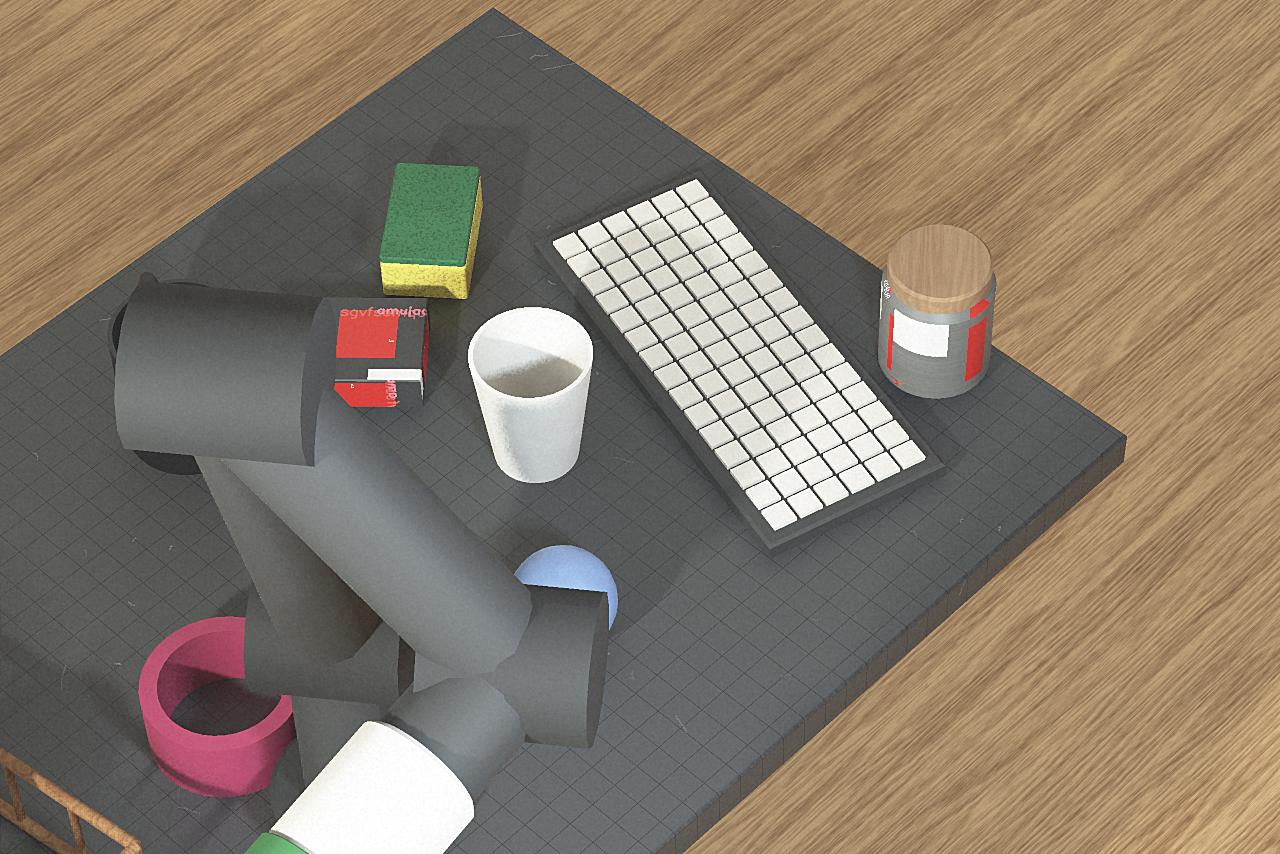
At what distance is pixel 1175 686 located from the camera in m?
2.946

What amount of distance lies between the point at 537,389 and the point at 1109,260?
1.135 meters

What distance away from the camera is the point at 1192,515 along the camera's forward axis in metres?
3.062

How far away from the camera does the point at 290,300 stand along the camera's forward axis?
62.46 inches

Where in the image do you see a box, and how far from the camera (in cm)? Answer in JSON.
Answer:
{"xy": [381, 350], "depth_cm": 227.0}

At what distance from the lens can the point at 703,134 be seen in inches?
132.66

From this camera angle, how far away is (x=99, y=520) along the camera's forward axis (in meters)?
2.219

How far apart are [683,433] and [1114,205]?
3.807ft

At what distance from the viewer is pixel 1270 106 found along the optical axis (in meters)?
3.380

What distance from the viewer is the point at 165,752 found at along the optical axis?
206.8 centimetres

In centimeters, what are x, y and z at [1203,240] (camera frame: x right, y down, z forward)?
(52.3, -17.3, 327.0)

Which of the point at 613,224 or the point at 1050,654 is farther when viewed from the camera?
the point at 1050,654

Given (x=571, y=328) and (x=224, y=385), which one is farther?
(x=571, y=328)

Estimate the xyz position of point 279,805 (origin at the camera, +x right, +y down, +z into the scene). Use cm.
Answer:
(-20.8, 21.9, 203.7)

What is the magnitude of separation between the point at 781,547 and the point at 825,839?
2.370ft

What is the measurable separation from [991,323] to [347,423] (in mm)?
721

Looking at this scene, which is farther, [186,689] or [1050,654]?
[1050,654]

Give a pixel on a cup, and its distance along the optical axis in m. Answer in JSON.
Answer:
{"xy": [532, 390], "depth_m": 2.245}

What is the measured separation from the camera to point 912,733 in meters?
2.921
